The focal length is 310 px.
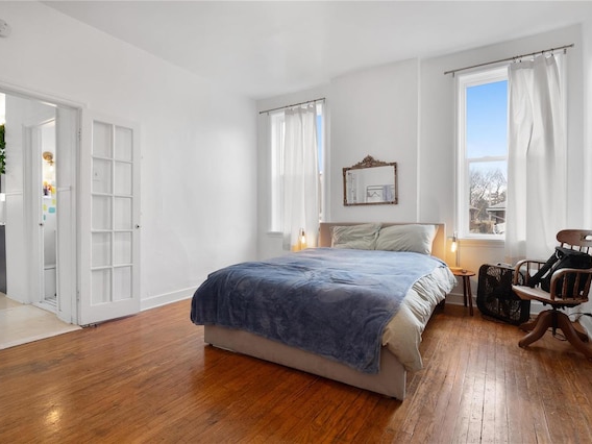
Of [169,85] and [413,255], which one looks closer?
[413,255]

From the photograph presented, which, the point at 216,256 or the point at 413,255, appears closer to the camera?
the point at 413,255

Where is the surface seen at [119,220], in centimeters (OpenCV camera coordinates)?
(-191, -2, 346)

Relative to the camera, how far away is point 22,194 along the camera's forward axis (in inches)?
155

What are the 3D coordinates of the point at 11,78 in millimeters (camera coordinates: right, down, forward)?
(-2363, -1193, 2689)

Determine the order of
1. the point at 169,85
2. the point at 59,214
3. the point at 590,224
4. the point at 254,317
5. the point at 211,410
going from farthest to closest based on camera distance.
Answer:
the point at 169,85
the point at 59,214
the point at 590,224
the point at 254,317
the point at 211,410

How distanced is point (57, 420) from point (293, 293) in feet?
4.64

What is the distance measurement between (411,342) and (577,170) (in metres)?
2.92

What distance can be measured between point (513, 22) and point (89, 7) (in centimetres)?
410

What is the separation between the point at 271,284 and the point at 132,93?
9.44 ft

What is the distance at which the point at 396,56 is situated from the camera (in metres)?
3.88

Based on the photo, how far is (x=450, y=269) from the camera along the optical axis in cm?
355

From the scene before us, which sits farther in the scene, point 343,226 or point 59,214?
point 343,226

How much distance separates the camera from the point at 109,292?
3.36m

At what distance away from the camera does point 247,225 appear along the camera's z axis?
5.31 m

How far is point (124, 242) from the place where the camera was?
3506 mm

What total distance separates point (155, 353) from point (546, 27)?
16.0ft

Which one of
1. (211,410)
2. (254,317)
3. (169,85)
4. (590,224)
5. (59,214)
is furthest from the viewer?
(169,85)

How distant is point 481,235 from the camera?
3.73 meters

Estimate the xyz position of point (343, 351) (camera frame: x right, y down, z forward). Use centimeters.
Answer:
(28, 77, 187)

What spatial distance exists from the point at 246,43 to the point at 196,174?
1793 millimetres

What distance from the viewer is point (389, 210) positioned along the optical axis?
4.18 m

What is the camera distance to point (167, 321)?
330 centimetres
